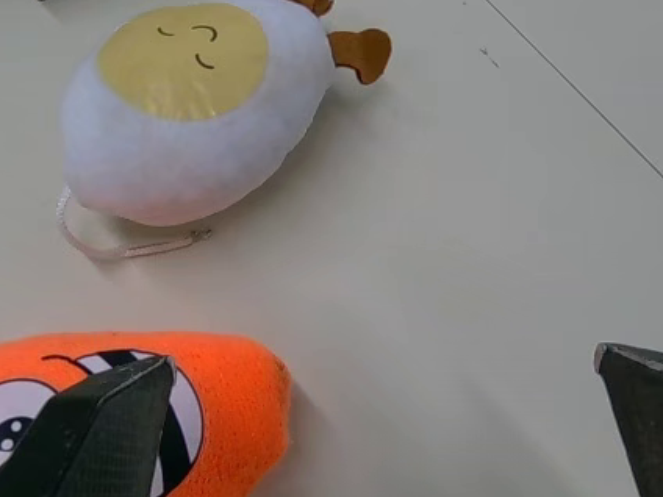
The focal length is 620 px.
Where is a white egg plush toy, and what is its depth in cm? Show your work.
Pixel: (189, 107)
Edge pixels: (125, 25), (265, 179)
Size in the image = √((265 − 125)² + (179 − 25)²) = 208 px
True size ≈ 6.7 cm
Depth = focal length × true size ÷ size in the image = 620 × 6.7 ÷ 208 = 20.0 cm
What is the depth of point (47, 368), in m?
0.149
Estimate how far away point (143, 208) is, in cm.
19.5
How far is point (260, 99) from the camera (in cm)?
19.6
